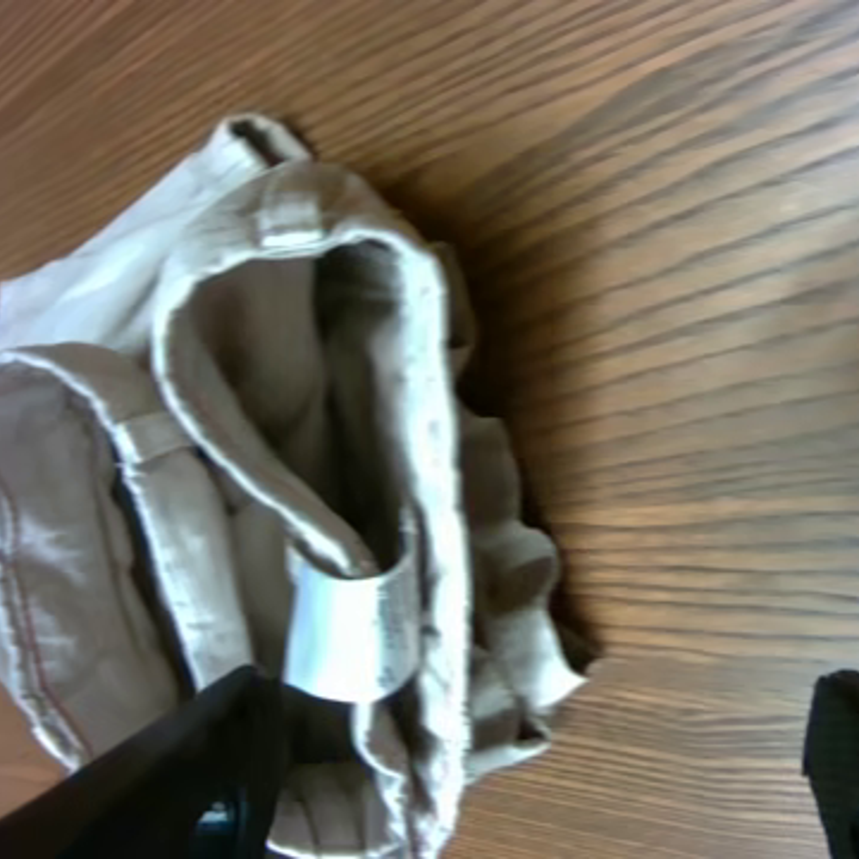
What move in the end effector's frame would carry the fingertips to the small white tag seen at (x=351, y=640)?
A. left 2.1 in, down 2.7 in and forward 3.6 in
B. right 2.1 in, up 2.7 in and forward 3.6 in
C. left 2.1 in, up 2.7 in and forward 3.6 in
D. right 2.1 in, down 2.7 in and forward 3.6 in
A
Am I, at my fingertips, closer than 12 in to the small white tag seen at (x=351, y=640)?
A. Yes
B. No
A
